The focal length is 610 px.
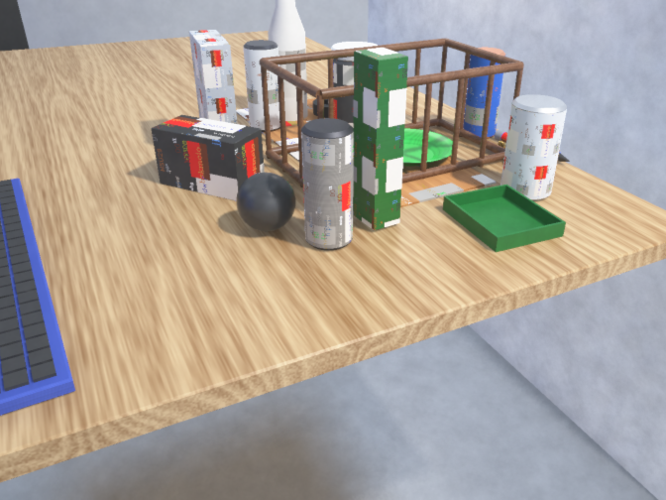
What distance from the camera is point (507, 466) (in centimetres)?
128.6

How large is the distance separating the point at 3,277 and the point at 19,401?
177 millimetres

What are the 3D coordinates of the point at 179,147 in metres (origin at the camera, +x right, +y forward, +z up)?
(-0.191, 0.780, 0.129)

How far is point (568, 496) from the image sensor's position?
1218 mm

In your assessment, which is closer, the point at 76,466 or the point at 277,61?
the point at 277,61

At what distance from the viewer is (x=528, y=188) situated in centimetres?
76.1

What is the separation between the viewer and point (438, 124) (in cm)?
101.9

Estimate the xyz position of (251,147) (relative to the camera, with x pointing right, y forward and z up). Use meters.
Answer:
(-0.102, 0.774, 0.129)

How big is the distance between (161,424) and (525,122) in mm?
524

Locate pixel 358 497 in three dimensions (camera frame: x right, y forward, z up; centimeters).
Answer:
(5.1, 123.2, -49.8)

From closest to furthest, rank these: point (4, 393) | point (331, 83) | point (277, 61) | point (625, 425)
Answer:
point (4, 393) → point (277, 61) → point (331, 83) → point (625, 425)

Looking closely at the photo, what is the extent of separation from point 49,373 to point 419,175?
1.690 ft

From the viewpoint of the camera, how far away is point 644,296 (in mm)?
1124

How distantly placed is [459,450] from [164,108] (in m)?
0.93

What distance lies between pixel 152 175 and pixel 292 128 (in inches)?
10.16

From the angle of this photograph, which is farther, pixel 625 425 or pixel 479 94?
pixel 625 425

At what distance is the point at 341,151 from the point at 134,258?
0.813 ft

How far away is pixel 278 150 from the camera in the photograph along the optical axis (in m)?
0.90

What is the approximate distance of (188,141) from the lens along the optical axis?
2.521 feet

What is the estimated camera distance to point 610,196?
78.4cm

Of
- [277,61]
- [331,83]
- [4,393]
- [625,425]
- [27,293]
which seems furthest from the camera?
[625,425]

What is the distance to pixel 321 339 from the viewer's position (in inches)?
21.16

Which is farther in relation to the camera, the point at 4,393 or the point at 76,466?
the point at 76,466
